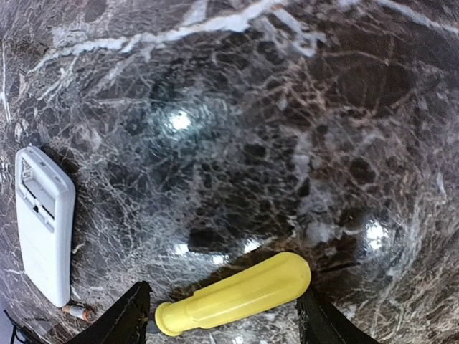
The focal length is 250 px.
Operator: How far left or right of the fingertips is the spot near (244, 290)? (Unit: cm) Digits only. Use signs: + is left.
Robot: -0.8
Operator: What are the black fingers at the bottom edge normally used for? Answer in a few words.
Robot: Gripping and holding objects
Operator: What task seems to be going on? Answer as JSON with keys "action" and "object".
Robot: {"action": "grasping", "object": "yellow cylindrical object"}
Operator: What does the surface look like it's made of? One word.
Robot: Marble
